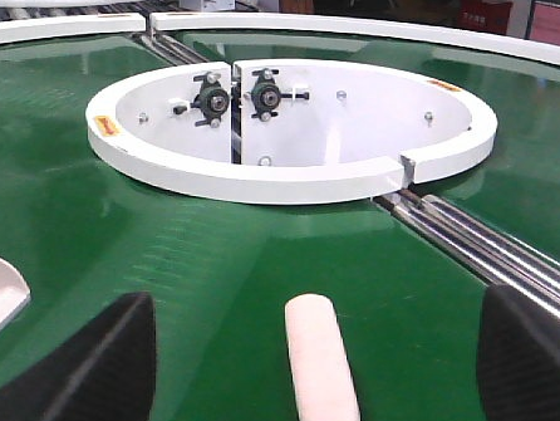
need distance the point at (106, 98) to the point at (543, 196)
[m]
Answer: About 0.648 metres apart.
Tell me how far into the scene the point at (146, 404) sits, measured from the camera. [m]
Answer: I'd say 0.118 metres.
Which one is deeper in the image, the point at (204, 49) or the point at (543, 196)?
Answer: the point at (204, 49)
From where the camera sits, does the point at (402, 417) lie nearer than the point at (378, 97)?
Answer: yes
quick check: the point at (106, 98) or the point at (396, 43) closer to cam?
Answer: the point at (106, 98)
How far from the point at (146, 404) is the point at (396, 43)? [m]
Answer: Somewhere around 1.644 metres.
